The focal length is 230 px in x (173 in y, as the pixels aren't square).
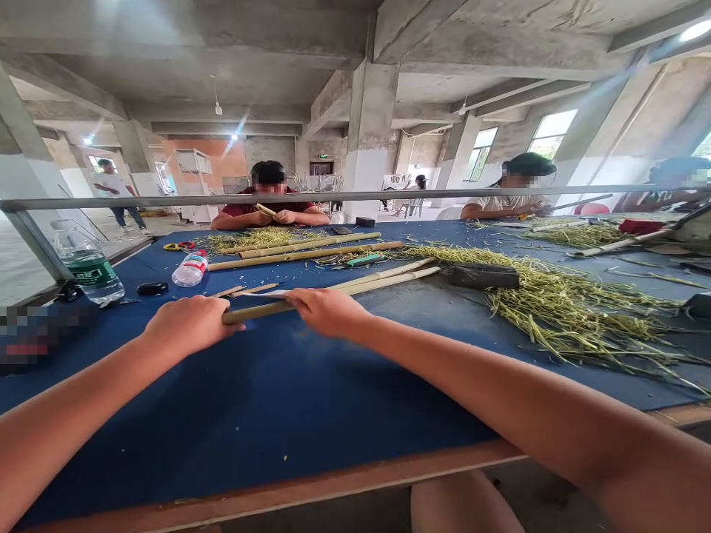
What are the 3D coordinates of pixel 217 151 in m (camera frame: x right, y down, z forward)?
(-4.266, -4.813, 6.424)

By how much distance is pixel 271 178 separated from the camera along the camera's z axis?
1149mm

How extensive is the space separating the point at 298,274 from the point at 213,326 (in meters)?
0.341

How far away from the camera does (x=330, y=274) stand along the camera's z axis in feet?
2.063

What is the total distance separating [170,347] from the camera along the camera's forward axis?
0.740 ft

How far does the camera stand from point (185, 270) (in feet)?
1.611

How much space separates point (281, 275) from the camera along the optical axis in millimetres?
598

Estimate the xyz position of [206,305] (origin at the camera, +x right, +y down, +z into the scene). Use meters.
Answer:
(-0.204, 0.072, 0.283)

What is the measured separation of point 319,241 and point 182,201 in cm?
67.0

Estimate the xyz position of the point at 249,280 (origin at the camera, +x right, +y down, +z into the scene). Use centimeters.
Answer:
(-26.9, 4.8, 55.0)

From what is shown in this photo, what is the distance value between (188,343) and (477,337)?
434 millimetres

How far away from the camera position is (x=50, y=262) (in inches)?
18.30

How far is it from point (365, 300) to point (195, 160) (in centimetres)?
558.7

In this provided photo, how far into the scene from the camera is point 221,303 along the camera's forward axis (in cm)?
30.2

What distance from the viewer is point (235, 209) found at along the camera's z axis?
3.960 feet

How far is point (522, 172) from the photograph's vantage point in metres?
1.683

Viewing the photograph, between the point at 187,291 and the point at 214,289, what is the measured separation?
2.57 inches
